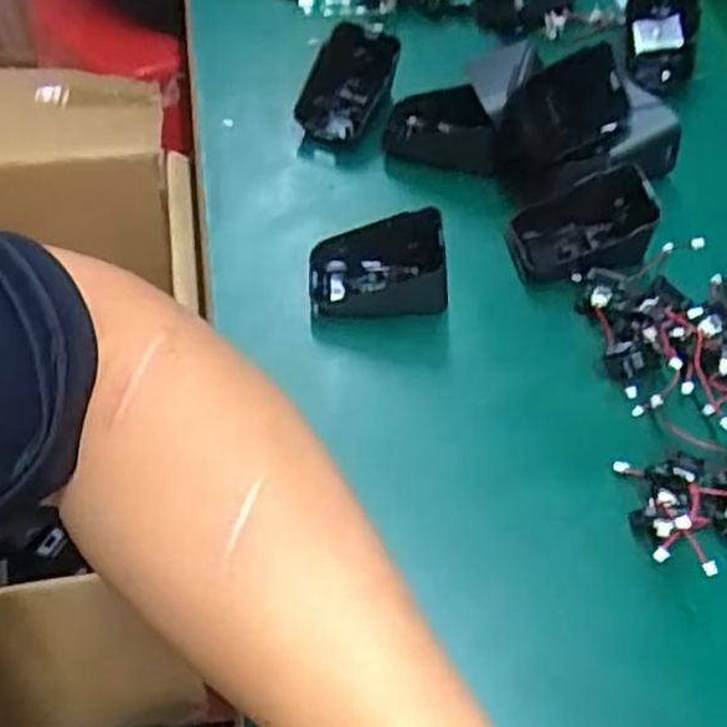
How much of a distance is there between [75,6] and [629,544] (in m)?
1.010

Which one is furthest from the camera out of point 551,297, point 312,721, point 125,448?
point 551,297

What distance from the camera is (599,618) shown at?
1.168 ft

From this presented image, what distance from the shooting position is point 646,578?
36.3 centimetres

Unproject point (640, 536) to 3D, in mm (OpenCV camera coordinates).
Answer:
(118, 74, 370)

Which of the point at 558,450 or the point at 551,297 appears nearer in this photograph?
the point at 558,450

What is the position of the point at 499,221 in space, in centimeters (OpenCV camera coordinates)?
(7.2, -7.6, 46.2)

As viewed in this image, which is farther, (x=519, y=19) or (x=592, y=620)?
(x=519, y=19)

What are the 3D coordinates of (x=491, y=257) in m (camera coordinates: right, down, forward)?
(0.067, -0.055, 0.452)

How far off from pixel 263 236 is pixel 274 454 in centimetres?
18.0

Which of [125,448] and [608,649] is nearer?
[125,448]

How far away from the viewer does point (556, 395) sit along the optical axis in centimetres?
41.3

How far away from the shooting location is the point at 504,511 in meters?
0.385

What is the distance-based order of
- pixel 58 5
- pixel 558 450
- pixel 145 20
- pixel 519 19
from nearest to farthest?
pixel 558 450
pixel 519 19
pixel 145 20
pixel 58 5

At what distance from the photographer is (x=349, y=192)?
487 mm

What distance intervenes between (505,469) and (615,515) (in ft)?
0.169

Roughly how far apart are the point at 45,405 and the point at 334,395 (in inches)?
6.22

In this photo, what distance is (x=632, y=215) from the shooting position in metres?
0.429

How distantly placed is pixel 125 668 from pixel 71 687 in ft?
0.110

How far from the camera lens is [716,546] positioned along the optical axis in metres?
0.361

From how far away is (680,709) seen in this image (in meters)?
0.336

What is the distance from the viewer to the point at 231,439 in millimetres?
311

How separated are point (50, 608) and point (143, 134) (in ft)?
1.343
